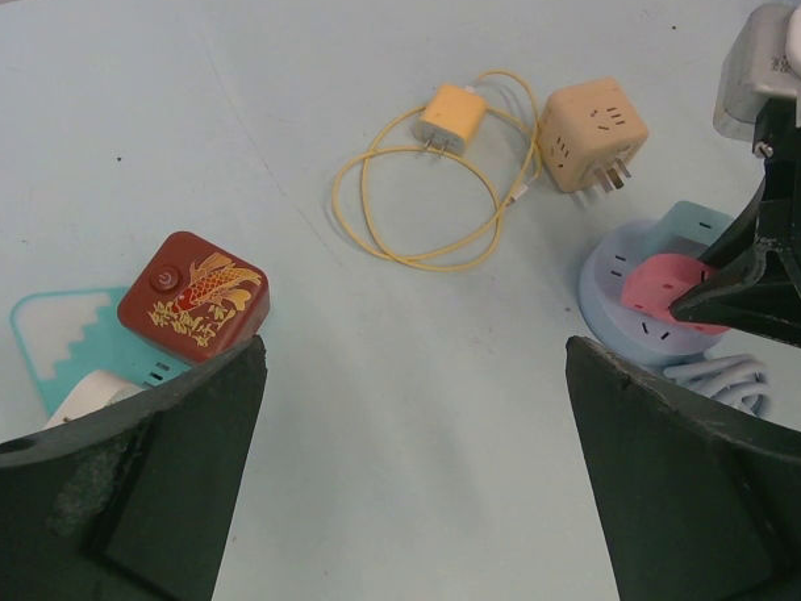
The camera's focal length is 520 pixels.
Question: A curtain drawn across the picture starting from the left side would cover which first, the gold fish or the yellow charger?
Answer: the gold fish

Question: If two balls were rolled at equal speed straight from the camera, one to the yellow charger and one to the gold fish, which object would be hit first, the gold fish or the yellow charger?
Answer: the gold fish

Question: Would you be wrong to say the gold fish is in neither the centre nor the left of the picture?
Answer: yes

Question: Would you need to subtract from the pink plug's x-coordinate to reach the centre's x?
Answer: yes

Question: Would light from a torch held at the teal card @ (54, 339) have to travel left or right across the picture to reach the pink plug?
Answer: right

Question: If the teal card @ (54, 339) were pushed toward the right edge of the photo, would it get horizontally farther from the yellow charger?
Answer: no

